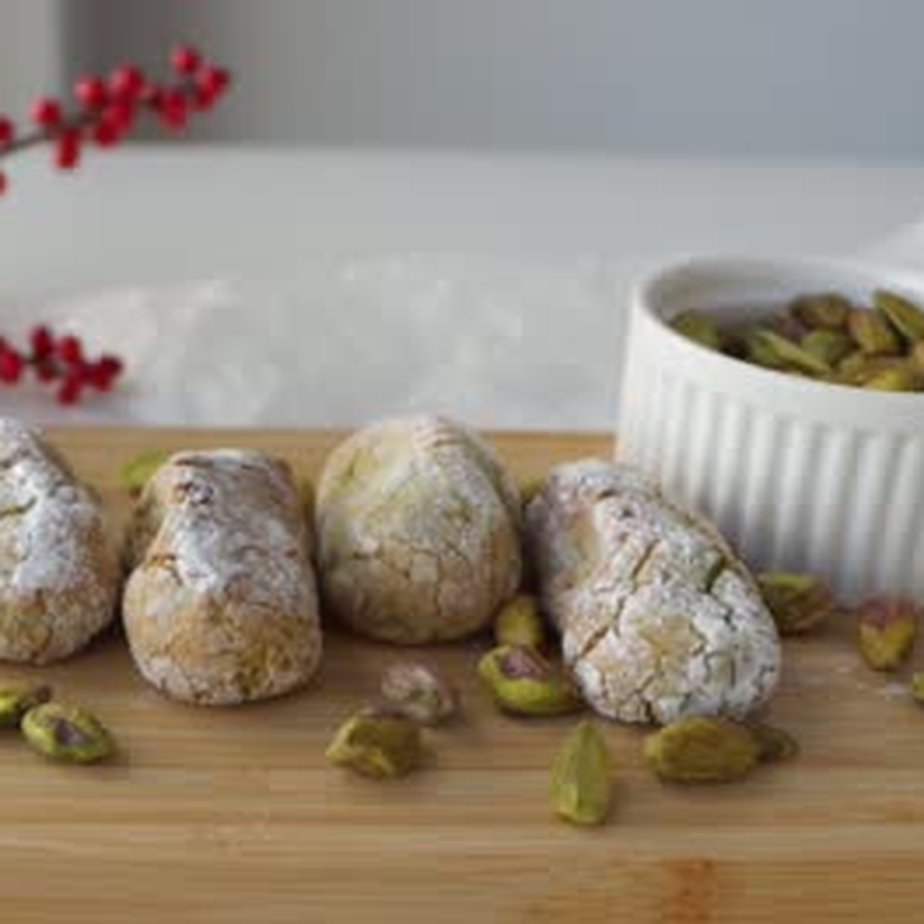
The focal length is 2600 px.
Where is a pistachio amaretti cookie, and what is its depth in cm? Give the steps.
Location: (649, 600)
Edges: (547, 481), (747, 715)
Size in the image = sqrt((747 - 547)**2 + (715 - 481)**2) = 308 px
Physical size ~ 4.4 cm
Distance = focal length * physical size / size in the image = 2600 * 4.4 / 308 = 37.1 cm
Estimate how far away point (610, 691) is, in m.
0.36
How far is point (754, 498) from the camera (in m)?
0.41
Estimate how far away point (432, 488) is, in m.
0.39
